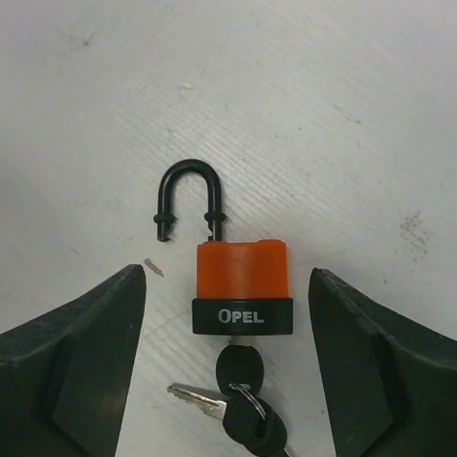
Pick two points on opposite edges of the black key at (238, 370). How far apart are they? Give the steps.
Real size ~ 2.2 cm
Edges: (216, 370), (263, 370)
Apparent size = 263 - 216 = 47 px
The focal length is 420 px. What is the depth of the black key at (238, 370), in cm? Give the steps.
Distance = focal length * real size / apparent size = 420 * 2.2 / 47 = 19.7 cm
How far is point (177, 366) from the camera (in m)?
0.210
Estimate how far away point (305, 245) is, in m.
0.206
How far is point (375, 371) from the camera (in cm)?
8.1
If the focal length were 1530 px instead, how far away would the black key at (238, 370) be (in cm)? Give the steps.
Distance = focal length * real size / apparent size = 1530 * 2.2 / 47 = 71.6 cm
